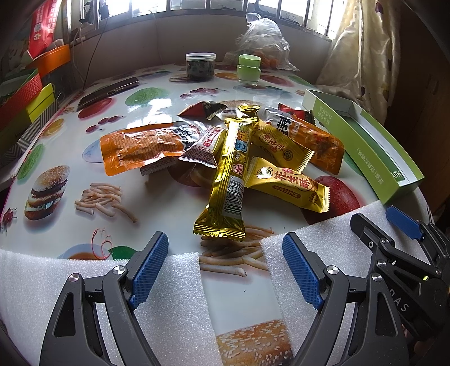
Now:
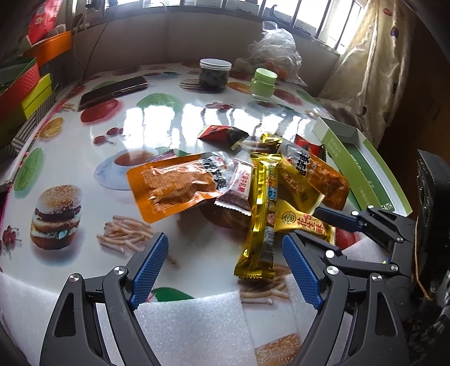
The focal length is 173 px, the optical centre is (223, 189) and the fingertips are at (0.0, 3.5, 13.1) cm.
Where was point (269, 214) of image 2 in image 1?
[235, 164]
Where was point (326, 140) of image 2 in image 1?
[315, 109]
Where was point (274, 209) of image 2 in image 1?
[243, 161]
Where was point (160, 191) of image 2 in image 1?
[125, 150]
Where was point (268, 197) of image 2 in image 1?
[235, 149]
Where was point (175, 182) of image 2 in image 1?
[141, 142]
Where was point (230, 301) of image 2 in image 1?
[185, 264]
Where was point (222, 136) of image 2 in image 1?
[199, 109]
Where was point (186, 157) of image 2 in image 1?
[157, 125]
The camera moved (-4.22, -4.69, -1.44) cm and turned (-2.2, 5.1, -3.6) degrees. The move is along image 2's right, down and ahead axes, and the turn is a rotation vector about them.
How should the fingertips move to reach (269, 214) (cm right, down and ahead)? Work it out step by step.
Same point in image 1: (235, 164)
Lens distortion: small
Corrected for the turn = (235, 164) rotated by (2.2, -5.1, 3.6) degrees = (221, 158)
Parallax in y = 158 - 214 = -56 px
Pixels from centre = 158 - 189 = -31 px
Depth = (focal length * move down - pixels from centre * move ahead) / parallax = (173 * (-4.69) - (-31) * (-1.44)) / (-56) = (-811.37 - 44.64) / (-56) = -856.01 / (-56) = 15.3 cm
Right of the camera ~ 4.2 cm
Down from the camera ~ 2.3 cm
Offset = (right, down, depth) - fingertips = (4.2, 2.3, 15.3) - (0.0, 3.5, 13.1) = (4.2, -1.2, 2.2) cm
Between the fingers? no
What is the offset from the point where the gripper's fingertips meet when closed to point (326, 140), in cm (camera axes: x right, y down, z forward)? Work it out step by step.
Same point in image 1: (315, 109)
Lens distortion: too large to triangulate
Depth ~ 27.0 cm
Right of the camera ~ 19.0 cm
Down from the camera ~ -9.0 cm
Offset = (right, down, depth) - fingertips = (19.0, -9.0, 27.0) - (0.0, 3.5, 13.1) = (19.0, -12.5, 13.9) cm
Between the fingers? no
